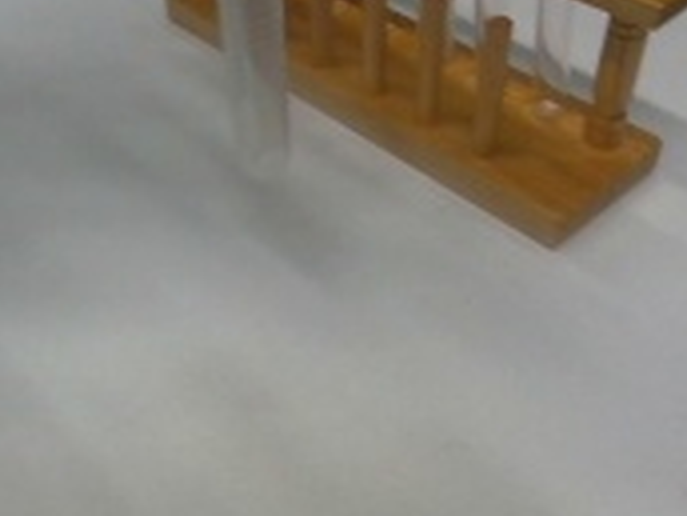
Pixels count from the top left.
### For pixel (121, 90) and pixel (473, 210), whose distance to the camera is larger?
pixel (121, 90)

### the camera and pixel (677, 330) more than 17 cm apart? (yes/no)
yes

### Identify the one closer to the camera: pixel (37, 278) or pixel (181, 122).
pixel (37, 278)

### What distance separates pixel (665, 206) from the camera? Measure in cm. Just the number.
34.9

